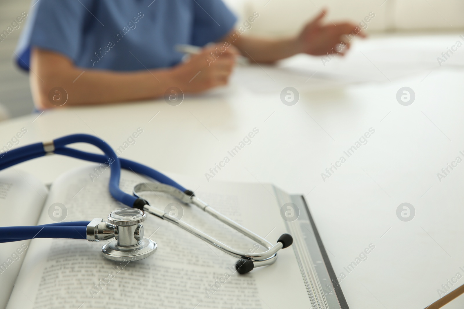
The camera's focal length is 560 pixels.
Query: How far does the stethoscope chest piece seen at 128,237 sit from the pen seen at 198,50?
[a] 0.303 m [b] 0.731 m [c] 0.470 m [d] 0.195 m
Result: c
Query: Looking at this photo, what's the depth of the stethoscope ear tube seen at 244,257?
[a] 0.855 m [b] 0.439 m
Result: b
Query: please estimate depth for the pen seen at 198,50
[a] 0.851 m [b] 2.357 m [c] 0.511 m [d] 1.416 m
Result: a
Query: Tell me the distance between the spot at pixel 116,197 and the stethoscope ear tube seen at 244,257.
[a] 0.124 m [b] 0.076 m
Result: a
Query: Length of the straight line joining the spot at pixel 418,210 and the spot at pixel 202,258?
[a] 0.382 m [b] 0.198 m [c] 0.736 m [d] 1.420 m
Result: b
